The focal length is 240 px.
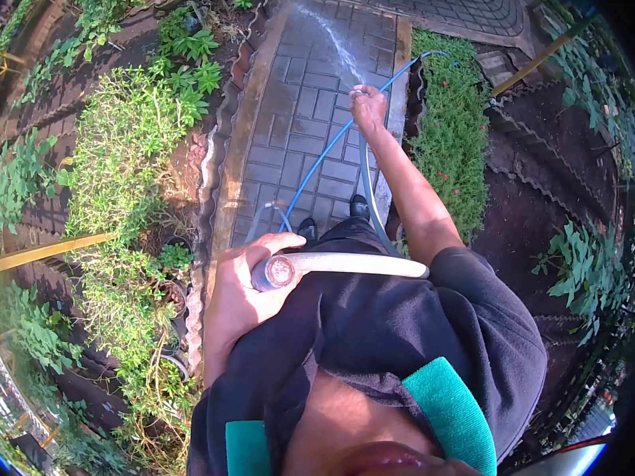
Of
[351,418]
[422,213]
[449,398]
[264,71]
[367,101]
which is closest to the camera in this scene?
[449,398]

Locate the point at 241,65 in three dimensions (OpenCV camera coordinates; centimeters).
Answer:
(-39.9, -95.5, 104.5)

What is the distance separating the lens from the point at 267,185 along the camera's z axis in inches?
49.87

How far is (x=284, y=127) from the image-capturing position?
47.64 inches

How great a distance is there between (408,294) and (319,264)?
86 millimetres

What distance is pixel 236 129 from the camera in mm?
1199

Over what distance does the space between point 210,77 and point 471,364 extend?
1.338 m

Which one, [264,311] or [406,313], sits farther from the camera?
[264,311]

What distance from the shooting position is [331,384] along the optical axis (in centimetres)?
16.5

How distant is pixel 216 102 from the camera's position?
1107mm

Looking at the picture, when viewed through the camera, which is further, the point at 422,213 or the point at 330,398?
the point at 422,213

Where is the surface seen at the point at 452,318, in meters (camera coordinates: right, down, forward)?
(0.115, 0.067, 0.175)

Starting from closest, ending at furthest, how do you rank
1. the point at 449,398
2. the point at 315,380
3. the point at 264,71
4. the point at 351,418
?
the point at 449,398, the point at 351,418, the point at 315,380, the point at 264,71

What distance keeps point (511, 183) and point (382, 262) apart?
64.68 inches

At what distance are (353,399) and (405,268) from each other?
0.442 feet

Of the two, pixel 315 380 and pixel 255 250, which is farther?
pixel 255 250

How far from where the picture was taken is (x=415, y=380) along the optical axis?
5.07 inches

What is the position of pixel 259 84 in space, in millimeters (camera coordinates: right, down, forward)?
(-313, -874, 1155)

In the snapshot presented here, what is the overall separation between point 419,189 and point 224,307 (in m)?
0.319

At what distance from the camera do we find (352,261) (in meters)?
0.218

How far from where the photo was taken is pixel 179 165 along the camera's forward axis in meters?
1.186

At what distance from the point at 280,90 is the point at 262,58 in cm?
26.7

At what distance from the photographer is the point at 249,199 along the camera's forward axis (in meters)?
1.288
